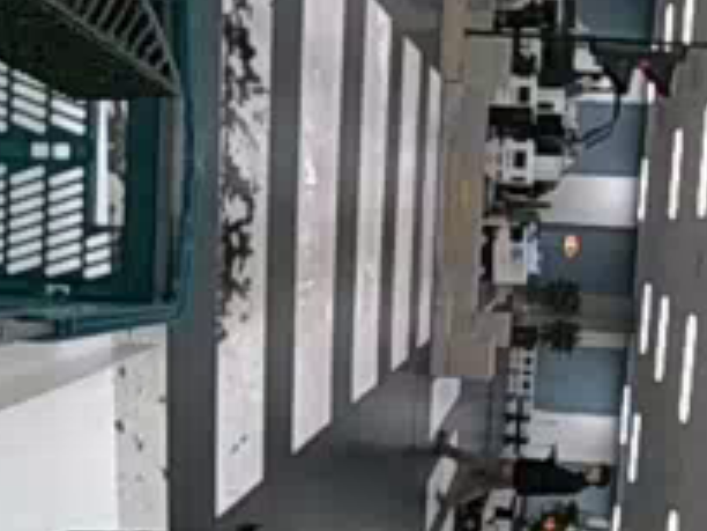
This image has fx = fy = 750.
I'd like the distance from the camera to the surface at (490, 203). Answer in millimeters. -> About 9777 mm
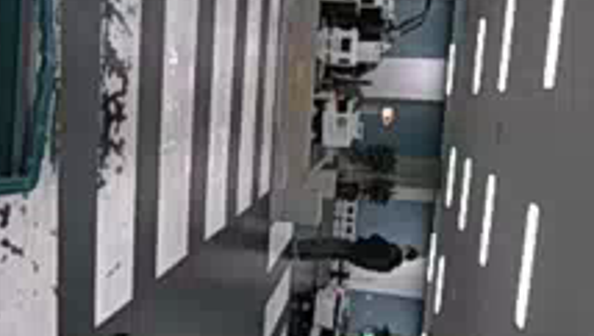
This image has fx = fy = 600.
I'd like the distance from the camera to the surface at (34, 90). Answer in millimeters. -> About 406 mm
